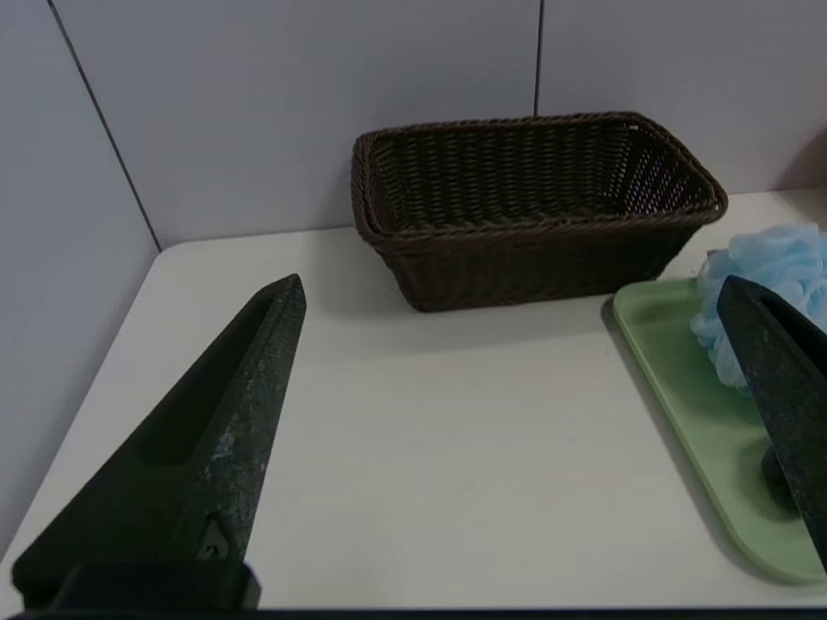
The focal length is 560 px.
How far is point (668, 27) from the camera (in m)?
0.52
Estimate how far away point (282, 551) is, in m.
0.33
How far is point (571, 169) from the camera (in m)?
0.58
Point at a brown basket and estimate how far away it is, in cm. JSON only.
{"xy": [522, 209], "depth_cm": 59.9}
